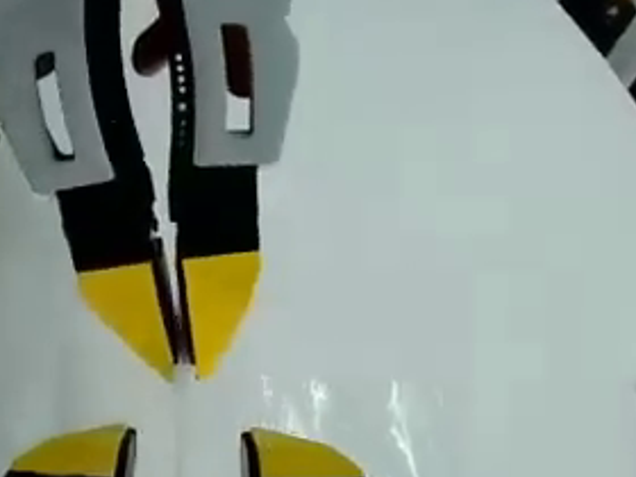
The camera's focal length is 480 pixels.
What depth would a depth sensor at the camera report for the point at (21, 373) in cm?

approximately 18 cm

How far do you reckon the point at (360, 257) is from the point at (3, 305) in cm?

approximately 21 cm

Guess how far the point at (484, 262) is from the lens. Give it in cm.

approximately 37 cm

